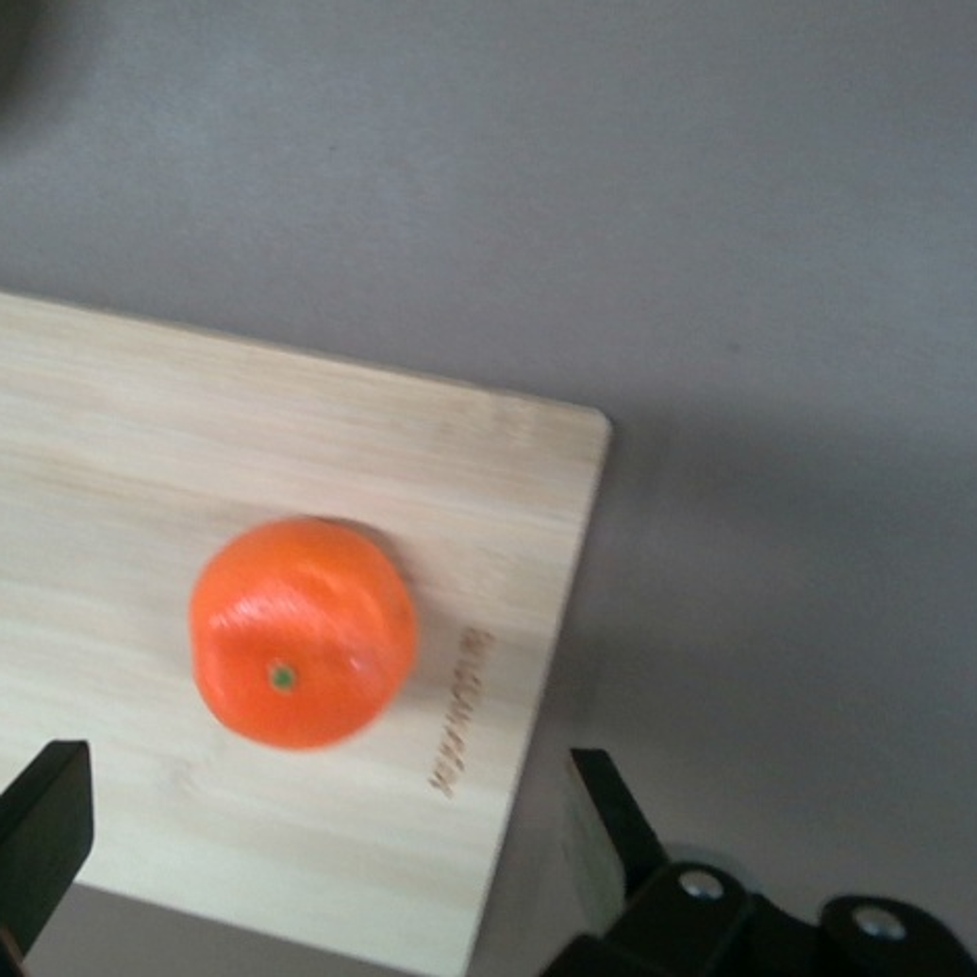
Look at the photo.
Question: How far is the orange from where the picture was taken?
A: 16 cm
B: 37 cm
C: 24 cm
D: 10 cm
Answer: C

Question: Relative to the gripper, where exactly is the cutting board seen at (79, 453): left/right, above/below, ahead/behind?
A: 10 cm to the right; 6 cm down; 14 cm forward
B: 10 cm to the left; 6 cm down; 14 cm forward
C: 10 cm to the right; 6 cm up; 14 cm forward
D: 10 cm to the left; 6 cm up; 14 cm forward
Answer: D

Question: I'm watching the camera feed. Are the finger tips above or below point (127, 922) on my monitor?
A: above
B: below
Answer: A

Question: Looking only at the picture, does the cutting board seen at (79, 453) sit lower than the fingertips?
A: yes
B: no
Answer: B

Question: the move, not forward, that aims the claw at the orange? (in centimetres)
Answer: 1 cm to the left; 2 cm up

